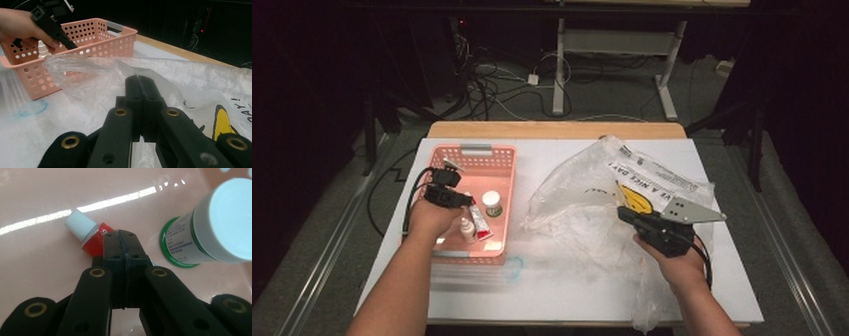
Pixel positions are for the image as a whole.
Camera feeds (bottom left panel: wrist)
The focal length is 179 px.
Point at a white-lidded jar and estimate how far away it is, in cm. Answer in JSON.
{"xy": [222, 226], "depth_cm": 8.0}
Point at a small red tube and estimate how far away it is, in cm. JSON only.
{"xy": [93, 239], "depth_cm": 10.3}
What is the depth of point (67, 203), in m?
0.13
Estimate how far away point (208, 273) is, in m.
0.14
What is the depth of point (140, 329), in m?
0.12
